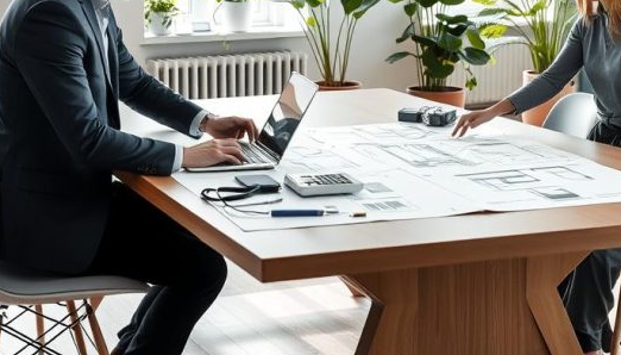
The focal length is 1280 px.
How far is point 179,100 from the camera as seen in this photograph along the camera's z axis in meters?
3.92

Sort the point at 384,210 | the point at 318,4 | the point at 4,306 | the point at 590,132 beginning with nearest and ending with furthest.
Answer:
the point at 384,210
the point at 4,306
the point at 590,132
the point at 318,4

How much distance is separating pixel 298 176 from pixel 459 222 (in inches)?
20.5

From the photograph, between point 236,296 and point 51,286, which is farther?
point 236,296

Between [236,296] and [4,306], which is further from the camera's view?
[236,296]

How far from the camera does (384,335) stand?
9.48 ft

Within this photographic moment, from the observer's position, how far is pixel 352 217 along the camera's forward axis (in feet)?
9.08

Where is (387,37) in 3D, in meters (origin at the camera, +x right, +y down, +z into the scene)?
(0.47, -0.86, 7.87)

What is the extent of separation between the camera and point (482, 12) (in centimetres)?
753

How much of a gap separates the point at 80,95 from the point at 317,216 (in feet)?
2.47

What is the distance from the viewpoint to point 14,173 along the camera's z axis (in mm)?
3248

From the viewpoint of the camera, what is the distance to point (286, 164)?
11.0 feet

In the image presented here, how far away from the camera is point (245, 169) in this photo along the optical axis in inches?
129

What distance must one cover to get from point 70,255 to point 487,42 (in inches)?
190

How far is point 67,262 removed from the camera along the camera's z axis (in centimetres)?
324

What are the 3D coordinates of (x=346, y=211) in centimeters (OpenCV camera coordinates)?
(8, 7, 282)

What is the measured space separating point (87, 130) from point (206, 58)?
4138 millimetres

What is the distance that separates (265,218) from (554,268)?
72 centimetres

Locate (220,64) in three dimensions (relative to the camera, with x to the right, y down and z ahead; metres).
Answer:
(-0.51, -0.64, 7.31)

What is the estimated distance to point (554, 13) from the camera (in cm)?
795

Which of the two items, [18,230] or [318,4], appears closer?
[18,230]

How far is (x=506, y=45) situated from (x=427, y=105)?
14.3ft

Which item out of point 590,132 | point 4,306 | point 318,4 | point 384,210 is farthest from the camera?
point 318,4
